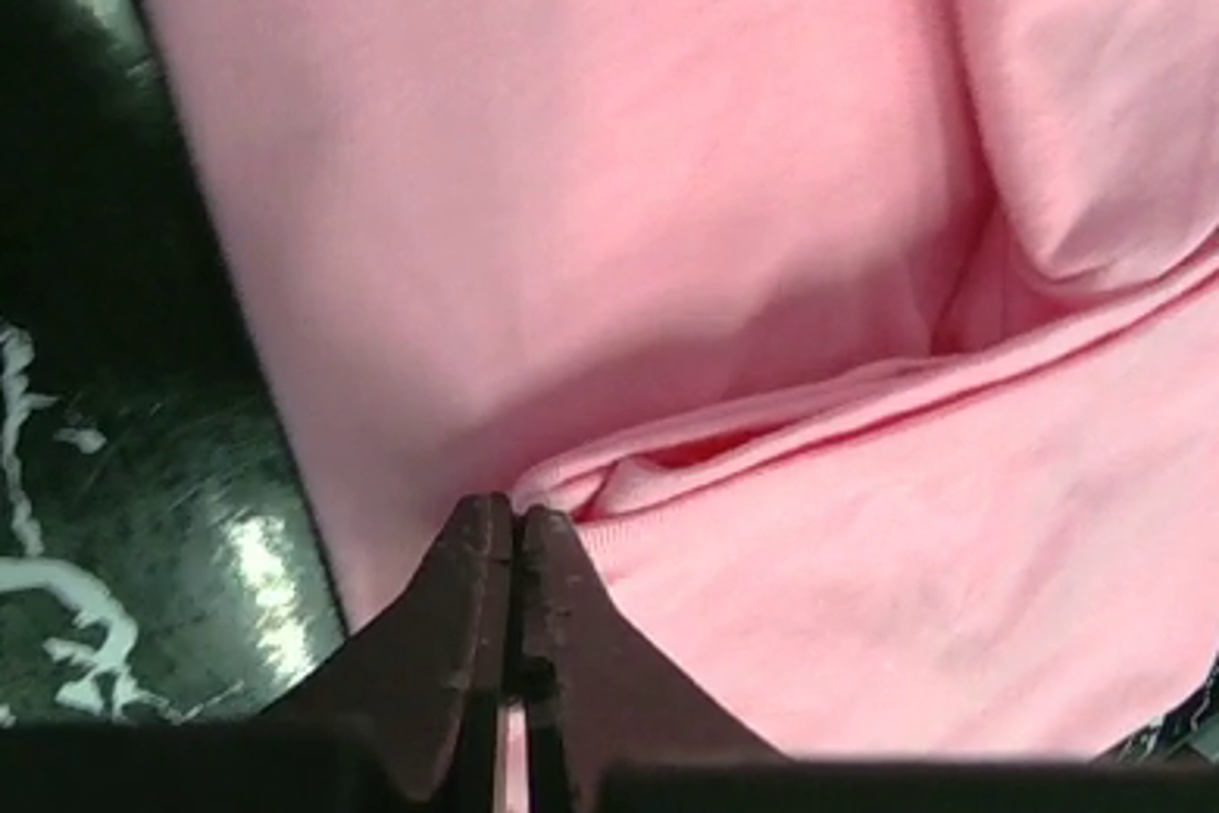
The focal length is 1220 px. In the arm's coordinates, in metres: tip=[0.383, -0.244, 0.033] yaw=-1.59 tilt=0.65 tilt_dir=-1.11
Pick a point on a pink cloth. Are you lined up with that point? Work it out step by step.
Pink cloth: pixel (798, 114)
Spot straight below the gripper: (482, 496)
Offset right in the image ≈ 0.044 m
Offset up in the image ≈ 0.043 m
Image right, in the arm's axes = (cos(yaw), sin(yaw)) = (cos(-1.59), sin(-1.59)) = (-0.019, -1.000)
Image up, in the arm's axes = (-sin(yaw), cos(yaw)) = (1.000, -0.019)
Move = offset right × image right + offset up × image up = 0.044 × (-0.019, -1.000) + 0.043 × (1.000, -0.019) = (0.042, -0.045) m
Target = tip + move = (0.383, -0.244) + (0.042, -0.045) = (0.425, -0.289) m
Length of the move = √(0.042² + (-0.045)²) = 0.062 m
Lined up (within 0.02 m)? 0.062 ≥ 0.02, so no
